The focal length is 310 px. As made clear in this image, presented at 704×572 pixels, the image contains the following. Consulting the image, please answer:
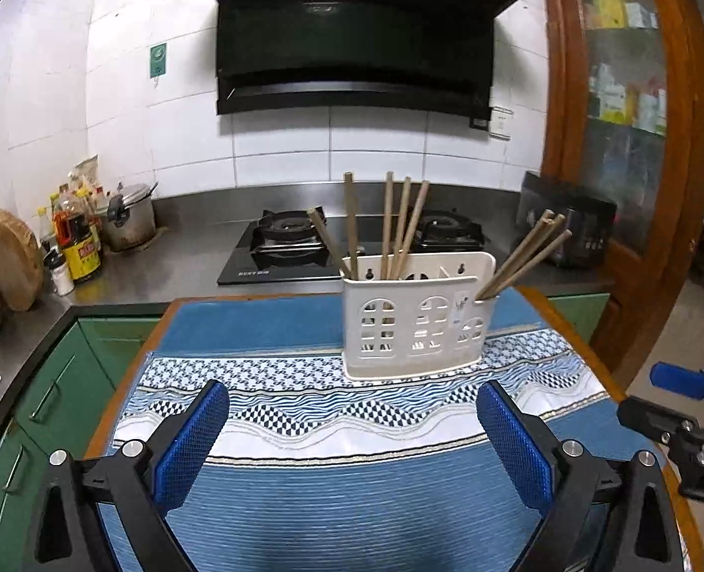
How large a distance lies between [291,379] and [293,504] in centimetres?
17.3

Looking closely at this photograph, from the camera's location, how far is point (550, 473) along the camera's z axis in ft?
0.184

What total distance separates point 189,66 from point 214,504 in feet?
3.839

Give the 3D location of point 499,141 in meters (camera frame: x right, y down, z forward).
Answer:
(0.555, -0.551, 0.976)

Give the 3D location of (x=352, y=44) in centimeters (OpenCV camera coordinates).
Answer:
(0.0, -72.1, 71.0)

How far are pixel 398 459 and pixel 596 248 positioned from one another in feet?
2.718

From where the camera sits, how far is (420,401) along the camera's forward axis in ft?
1.137

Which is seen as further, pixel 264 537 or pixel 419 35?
pixel 419 35

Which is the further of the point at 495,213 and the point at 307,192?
the point at 495,213

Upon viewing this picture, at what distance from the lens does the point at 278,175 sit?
988 mm

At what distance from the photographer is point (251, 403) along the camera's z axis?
1.123 feet

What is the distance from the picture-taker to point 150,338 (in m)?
0.448

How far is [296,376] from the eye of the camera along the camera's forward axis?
1.265 ft

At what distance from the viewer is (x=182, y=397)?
1.107ft

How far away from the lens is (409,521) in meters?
0.217

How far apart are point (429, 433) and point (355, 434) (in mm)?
83

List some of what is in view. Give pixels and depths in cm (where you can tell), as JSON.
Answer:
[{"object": "wooden cabinet", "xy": [650, 121]}, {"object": "pot", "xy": [129, 217], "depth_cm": 77.9}, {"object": "wooden chopping block", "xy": [8, 260]}, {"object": "white plastic utensil holder", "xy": [412, 317], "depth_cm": 33.6}, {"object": "black appliance", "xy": [573, 224], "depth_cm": 66.7}, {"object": "black gas stove", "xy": [295, 245], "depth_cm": 78.2}]

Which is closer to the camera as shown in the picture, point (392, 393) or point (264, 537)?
point (264, 537)
